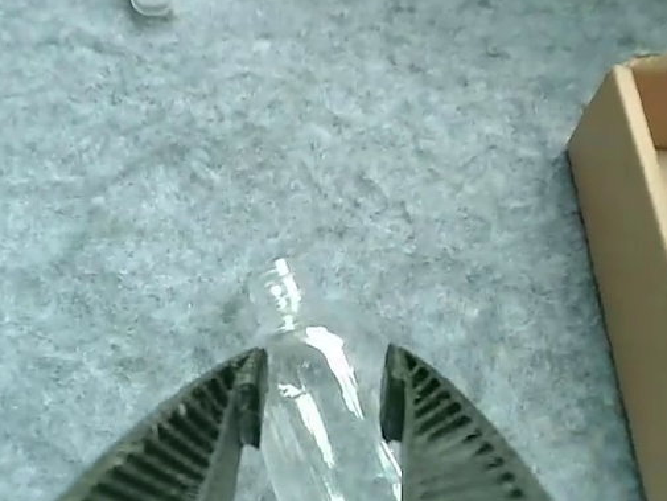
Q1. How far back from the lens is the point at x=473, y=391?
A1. approx. 7.1 inches

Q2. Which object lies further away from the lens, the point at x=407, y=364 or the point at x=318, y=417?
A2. the point at x=318, y=417

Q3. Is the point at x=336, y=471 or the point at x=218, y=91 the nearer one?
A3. the point at x=336, y=471

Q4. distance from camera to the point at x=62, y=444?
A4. approx. 6.6 inches

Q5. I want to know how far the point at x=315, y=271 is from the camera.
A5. approx. 7.7 inches

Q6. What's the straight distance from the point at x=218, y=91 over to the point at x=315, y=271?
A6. approx. 3.2 inches

